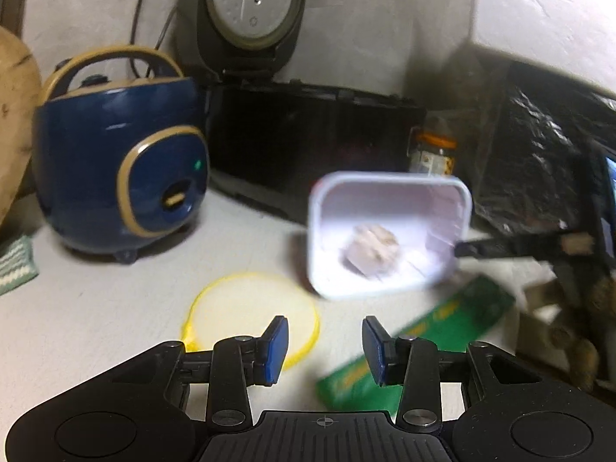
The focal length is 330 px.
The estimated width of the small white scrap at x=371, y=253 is 5.0 centimetres.
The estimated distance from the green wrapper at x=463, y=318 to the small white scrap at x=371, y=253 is 11.0 centimetres.
